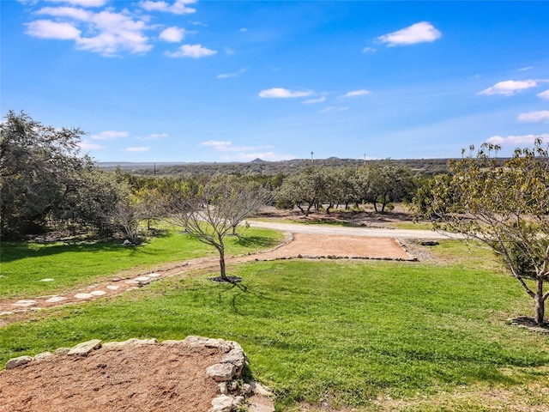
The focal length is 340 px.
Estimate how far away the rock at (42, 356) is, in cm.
702.3
